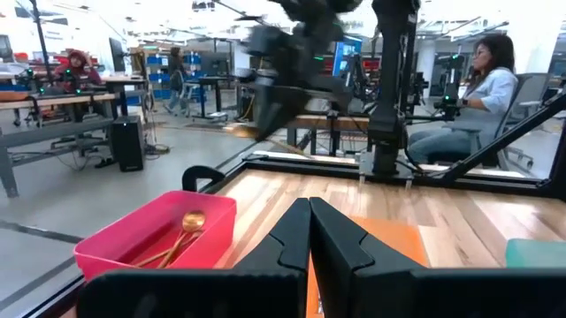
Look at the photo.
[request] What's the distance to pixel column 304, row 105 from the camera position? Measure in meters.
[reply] 0.380 m
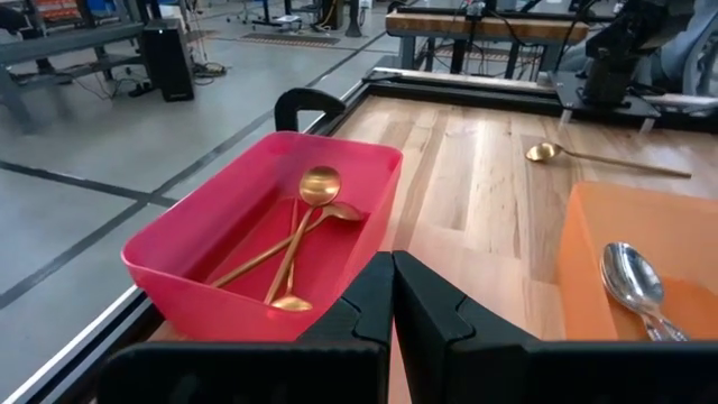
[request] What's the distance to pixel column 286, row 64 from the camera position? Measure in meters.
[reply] 4.052 m
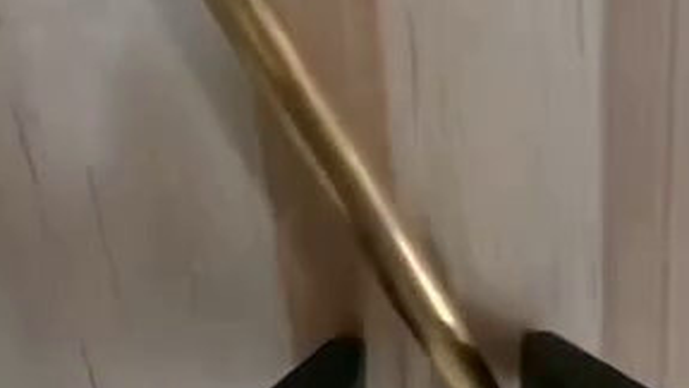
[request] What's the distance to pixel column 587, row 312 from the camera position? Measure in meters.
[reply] 0.103 m
